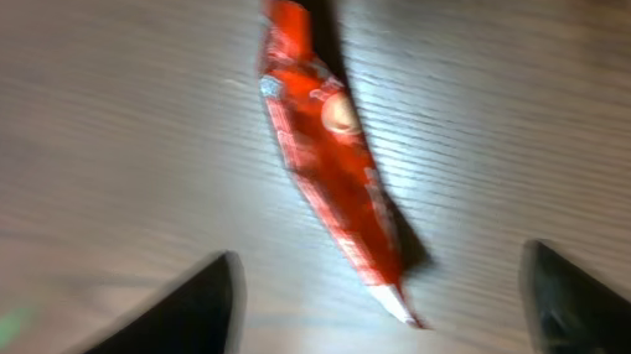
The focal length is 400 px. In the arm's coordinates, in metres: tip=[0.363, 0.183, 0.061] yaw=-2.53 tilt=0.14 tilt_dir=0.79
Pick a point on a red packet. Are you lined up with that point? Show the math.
Red packet: pixel (329, 159)
Where the gripper would land: (400, 141)
Offset right in the image ≈ -0.024 m
Offset up in the image ≈ -0.001 m
Image right, in the arm's axes = (cos(yaw), sin(yaw)) = (cos(-2.53), sin(-2.53)) = (-0.819, -0.574)
Image up, in the arm's axes = (-sin(yaw), cos(yaw)) = (0.574, -0.819)
Move = offset right × image right + offset up × image up = -0.024 × (-0.819, -0.574) + (-0.001) × (0.574, -0.819) = (0.019, 0.015) m
Goal = tip + move = (0.363, 0.183) + (0.019, 0.015) = (0.382, 0.198) m
Distance to move = √(0.019² + 0.015²) = 0.024 m
Lined up (within 0.02 m)? 0.024 ≥ 0.02, so no
